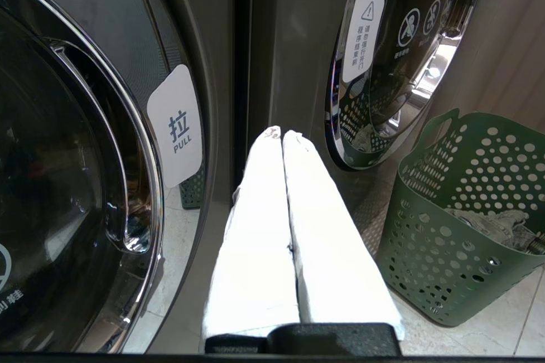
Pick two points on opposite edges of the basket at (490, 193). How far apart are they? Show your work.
Actual size ≈ 45.6 cm
Edge pixels: (413, 305), (535, 131)
Size in the image = √((535 - 413)² + (305 - 131)²) = 213 px
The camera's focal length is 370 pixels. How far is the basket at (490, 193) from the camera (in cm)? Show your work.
Distance = focal length × actual size / size in the image = 370 × 45.6 / 213 = 79.2 cm
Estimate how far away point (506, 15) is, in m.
0.888
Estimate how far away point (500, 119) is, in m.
0.806
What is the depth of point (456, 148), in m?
0.865
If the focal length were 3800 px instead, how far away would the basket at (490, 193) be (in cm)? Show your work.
Distance = focal length × actual size / size in the image = 3800 × 45.6 / 213 = 813.5 cm
